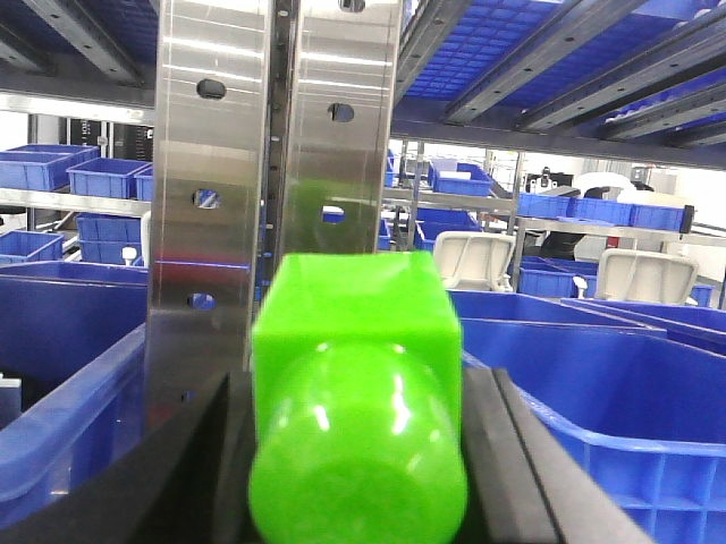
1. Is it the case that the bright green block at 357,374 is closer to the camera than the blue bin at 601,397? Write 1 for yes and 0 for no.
1
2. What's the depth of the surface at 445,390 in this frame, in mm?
roughly 88 millimetres
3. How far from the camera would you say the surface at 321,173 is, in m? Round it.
roughly 0.25 metres
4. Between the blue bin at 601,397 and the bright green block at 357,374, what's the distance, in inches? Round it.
roughly 27 inches
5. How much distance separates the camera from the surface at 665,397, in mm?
roughly 638 millimetres
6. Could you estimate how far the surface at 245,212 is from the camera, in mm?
roughly 246 millimetres
